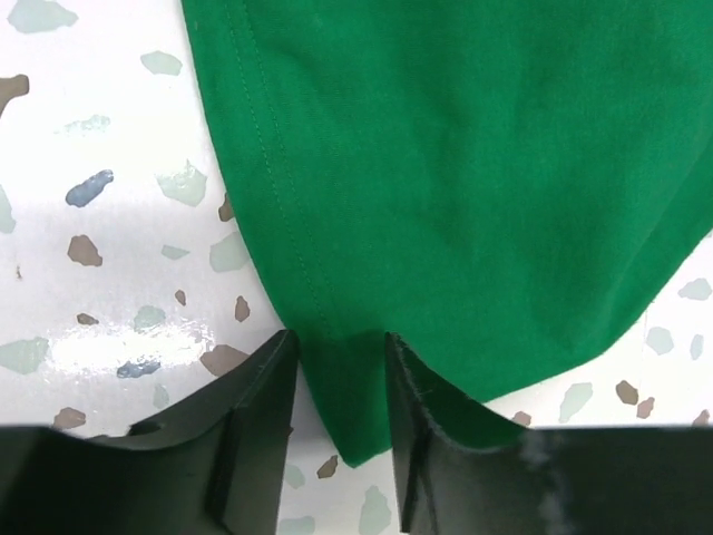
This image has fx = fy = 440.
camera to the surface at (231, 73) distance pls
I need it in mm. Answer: 135
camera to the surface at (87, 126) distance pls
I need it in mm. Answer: 131
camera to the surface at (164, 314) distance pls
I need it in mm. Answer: 143
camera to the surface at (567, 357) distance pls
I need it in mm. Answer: 172
